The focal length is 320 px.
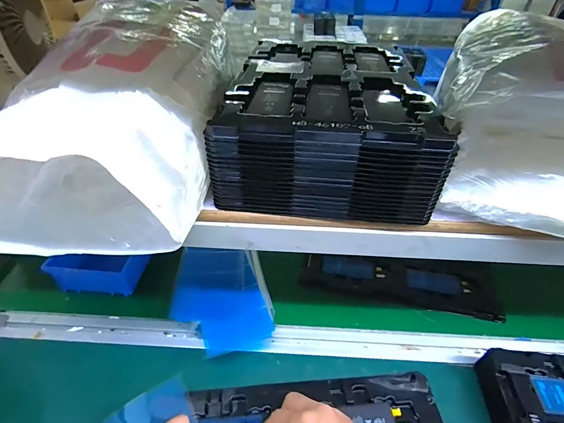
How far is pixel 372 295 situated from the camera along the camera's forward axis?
21.19 inches

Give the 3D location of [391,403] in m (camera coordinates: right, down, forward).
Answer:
(0.132, 0.231, 0.390)

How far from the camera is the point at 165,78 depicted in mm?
307

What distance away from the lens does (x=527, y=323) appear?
20.15 inches

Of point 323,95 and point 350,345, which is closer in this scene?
point 323,95

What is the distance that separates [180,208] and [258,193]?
0.09 metres

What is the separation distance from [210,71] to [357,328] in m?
0.42

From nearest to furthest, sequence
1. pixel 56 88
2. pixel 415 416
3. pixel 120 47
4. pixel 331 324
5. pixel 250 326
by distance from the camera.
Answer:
pixel 56 88
pixel 120 47
pixel 415 416
pixel 250 326
pixel 331 324

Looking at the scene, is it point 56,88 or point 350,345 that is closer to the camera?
point 56,88

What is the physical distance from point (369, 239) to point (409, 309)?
22.9cm

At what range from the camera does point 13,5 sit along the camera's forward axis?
1.298ft

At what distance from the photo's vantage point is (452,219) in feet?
1.14

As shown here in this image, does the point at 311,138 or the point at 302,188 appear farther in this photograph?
the point at 302,188

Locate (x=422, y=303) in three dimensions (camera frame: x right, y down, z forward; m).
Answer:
(0.231, 0.152, 0.533)

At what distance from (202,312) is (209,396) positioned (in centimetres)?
11.0

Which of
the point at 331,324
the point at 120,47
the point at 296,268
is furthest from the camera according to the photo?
the point at 296,268

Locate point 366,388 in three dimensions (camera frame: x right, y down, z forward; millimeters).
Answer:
(105, 219, 399)

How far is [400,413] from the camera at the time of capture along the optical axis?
383 millimetres

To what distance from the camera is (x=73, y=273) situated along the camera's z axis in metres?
0.52

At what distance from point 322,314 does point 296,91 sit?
1.135 ft

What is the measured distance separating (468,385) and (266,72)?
19.48 inches

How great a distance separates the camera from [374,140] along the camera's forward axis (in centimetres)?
29.5

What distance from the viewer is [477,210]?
0.33 m
